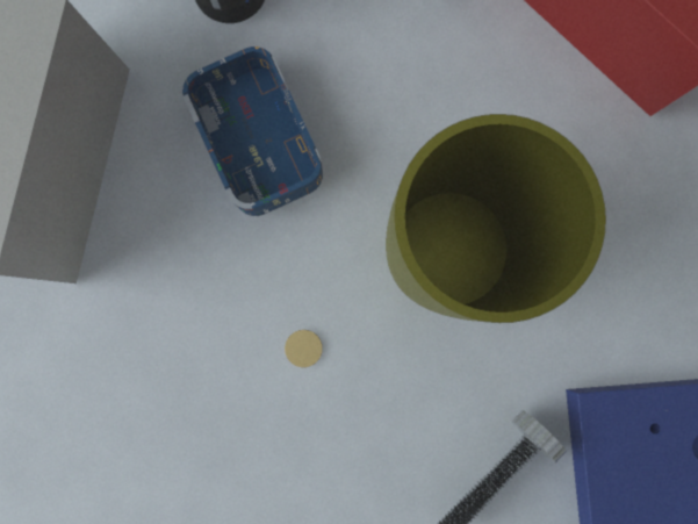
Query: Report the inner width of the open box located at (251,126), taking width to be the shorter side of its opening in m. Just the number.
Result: 0.046
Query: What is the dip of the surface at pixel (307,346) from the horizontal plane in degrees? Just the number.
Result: 0
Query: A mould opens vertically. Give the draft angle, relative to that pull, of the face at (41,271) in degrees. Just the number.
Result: 0
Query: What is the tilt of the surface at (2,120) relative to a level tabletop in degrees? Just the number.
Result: 0
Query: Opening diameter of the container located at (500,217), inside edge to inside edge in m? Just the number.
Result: 0.068
